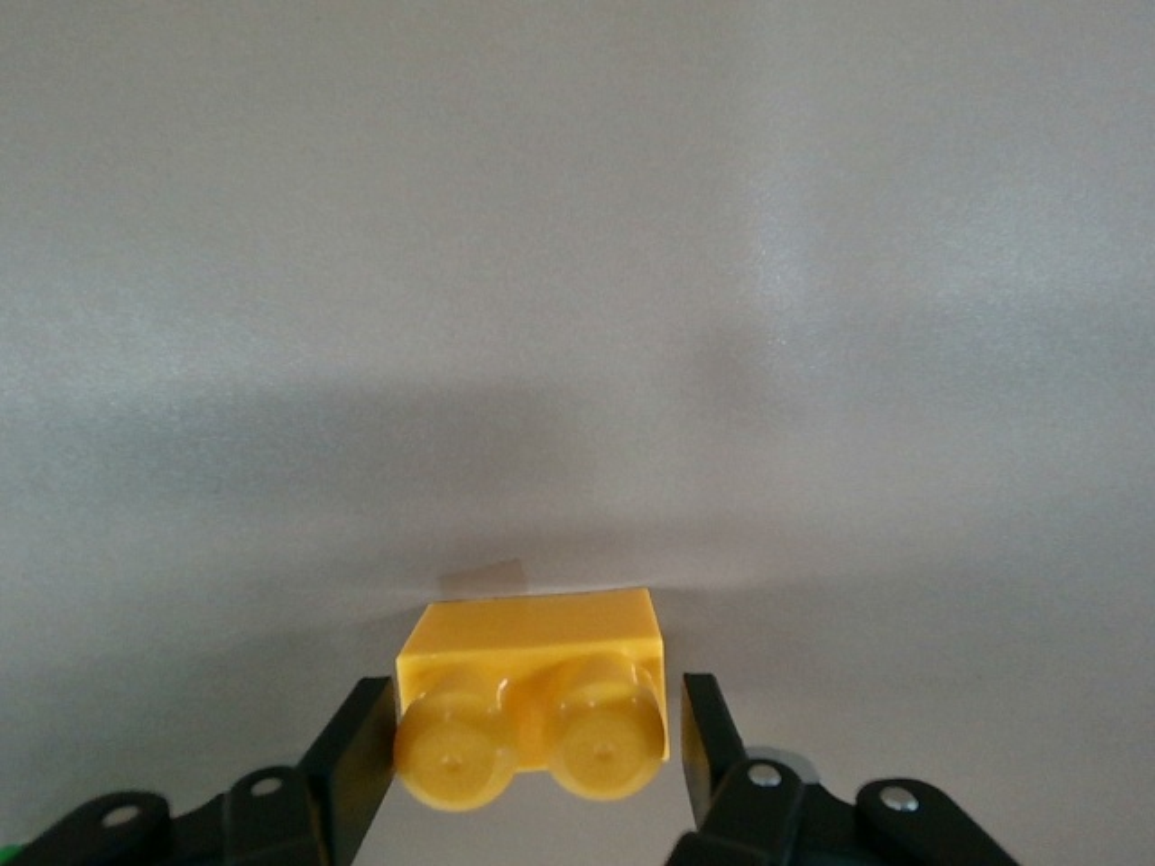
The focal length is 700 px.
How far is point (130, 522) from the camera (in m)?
0.192
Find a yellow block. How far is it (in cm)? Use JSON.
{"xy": [518, 684], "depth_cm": 16.0}
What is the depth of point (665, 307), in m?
0.190
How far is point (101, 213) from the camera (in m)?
0.183
